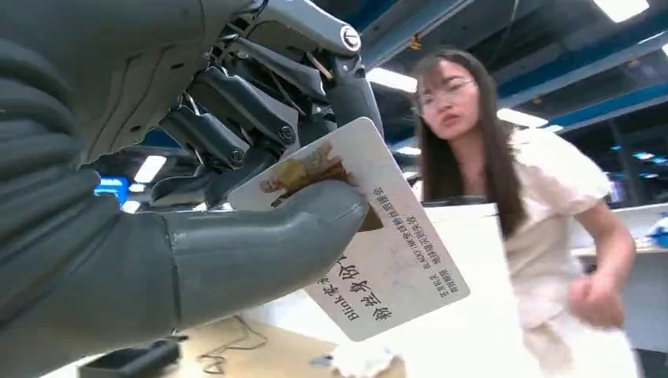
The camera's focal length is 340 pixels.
Estimate the distance from the camera to the spot at 558,260. (in metres) Answer: 0.71 meters.
Which one's further back, the spot at 464,361 or the spot at 465,86? Answer: The spot at 465,86.
For the log: distance between the spot at 558,260 and the spot at 507,173 in metres? Answer: 0.22 meters.
Please tell me the depth of the spot at 507,173 as seen from the camera. (in metres) Answer: 0.69 meters.
